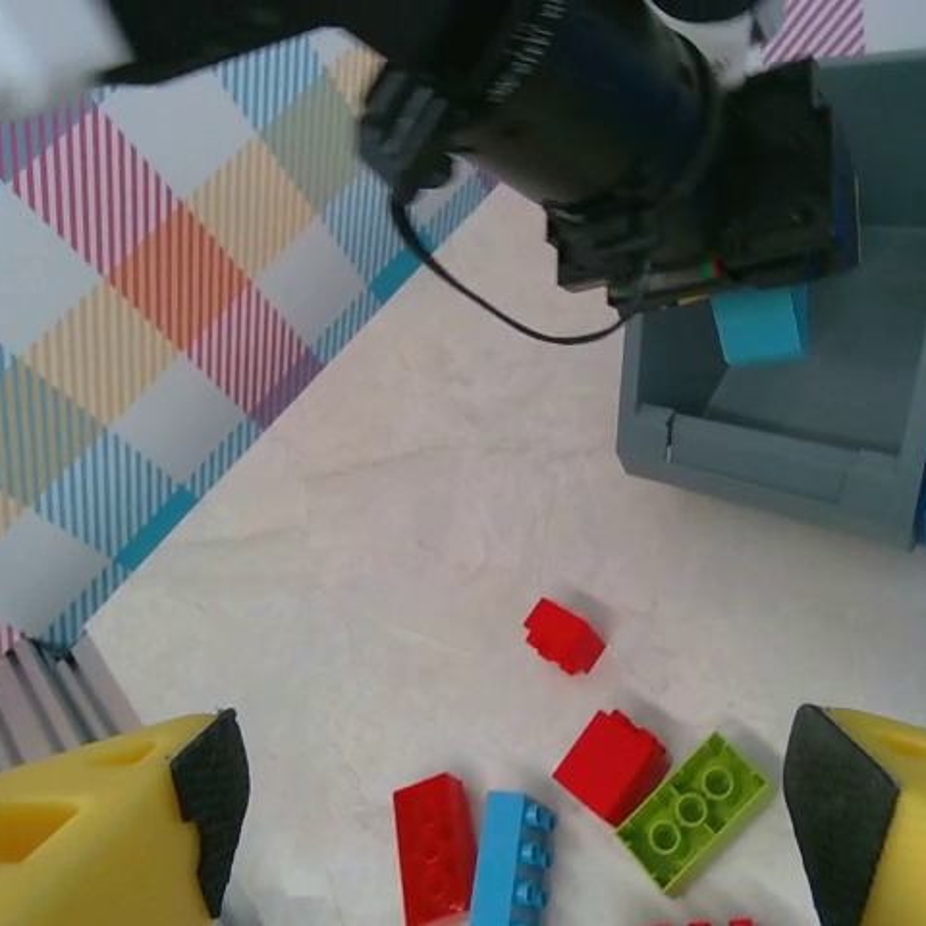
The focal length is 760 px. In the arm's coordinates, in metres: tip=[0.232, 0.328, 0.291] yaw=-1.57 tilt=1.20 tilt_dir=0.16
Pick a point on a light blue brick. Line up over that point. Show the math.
Light blue brick: pixel (762, 319)
Where the gripper would land: below the image
Gap right in the image ≈ 0.055 m
Gap up in the image ≈ 0.202 m
Image right, in the arm's axes = (cos(yaw), sin(yaw)) = (cos(-1.57), sin(-1.57)) = (0.001, -1.000)
Image up, in the arm's axes = (-sin(yaw), cos(yaw)) = (1.000, 0.001)
Move = gap right × image right + gap up × image up = 0.055 × (0.001, -1.000) + 0.202 × (1.000, 0.001) = (0.202, -0.055) m
Goal = tip + move = (0.232, 0.328) + (0.202, -0.055) = (0.434, 0.273) m
Length of the move = √(0.202² + (-0.055)²) = 0.209 m
Lined up to begin with (within 0.02 m)? 0.209 ≥ 0.02, so no
